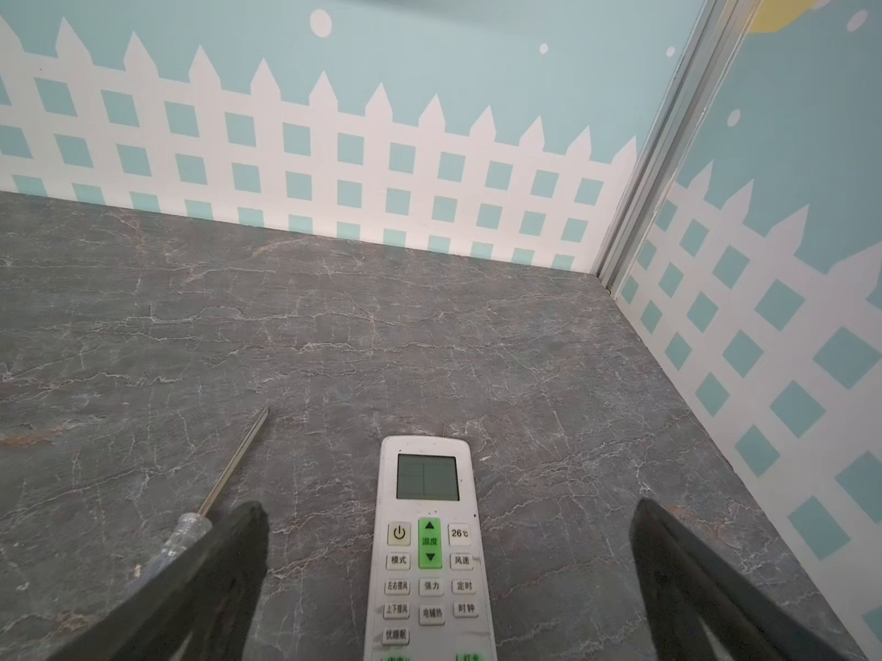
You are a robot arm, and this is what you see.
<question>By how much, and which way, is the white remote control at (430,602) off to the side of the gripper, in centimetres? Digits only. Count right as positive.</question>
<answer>-0.7</answer>
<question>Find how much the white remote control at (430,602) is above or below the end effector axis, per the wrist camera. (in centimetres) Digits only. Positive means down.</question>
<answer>10.1</answer>
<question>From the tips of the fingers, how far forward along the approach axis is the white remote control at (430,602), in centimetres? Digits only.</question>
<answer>3.6</answer>
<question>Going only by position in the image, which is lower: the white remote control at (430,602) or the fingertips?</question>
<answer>the white remote control at (430,602)</answer>
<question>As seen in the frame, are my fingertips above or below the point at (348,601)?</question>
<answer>above</answer>
